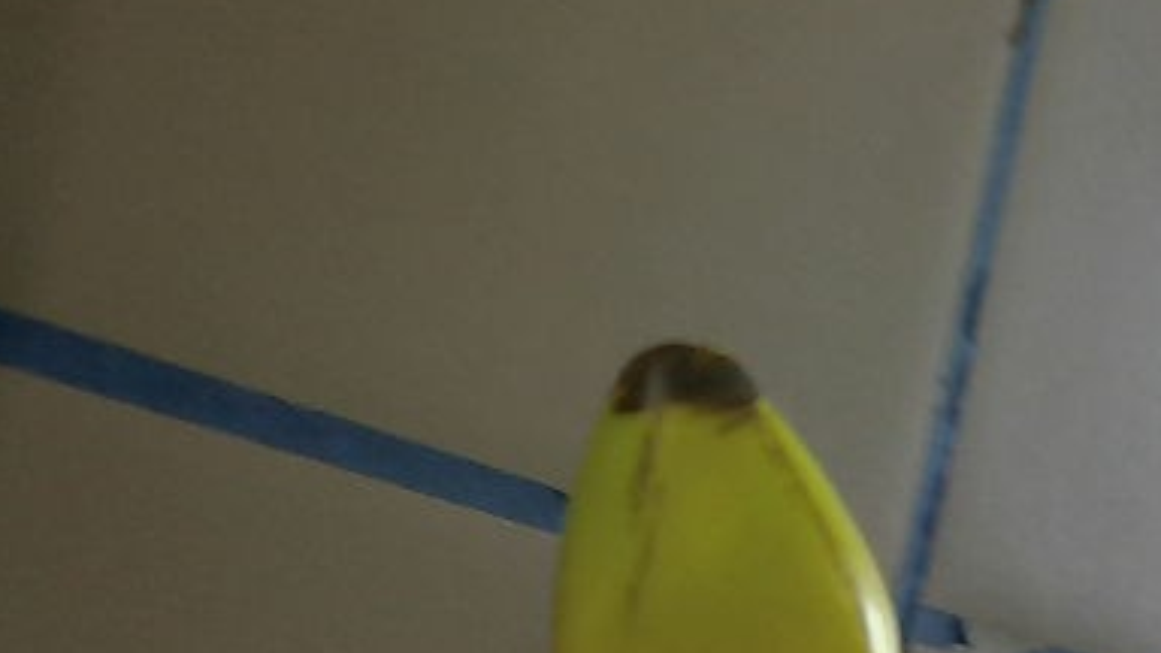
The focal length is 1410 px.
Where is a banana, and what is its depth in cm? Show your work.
Location: (724, 624)
Edges: (557, 612), (890, 612)
Size in the image = 890 − 557 = 333 px
Real size ≈ 2.9 cm
Depth = focal length × real size / size in the image = 1410 × 2.9 / 333 = 12.3 cm
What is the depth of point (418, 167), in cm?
30.4
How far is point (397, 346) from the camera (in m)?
0.30
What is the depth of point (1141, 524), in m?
0.43
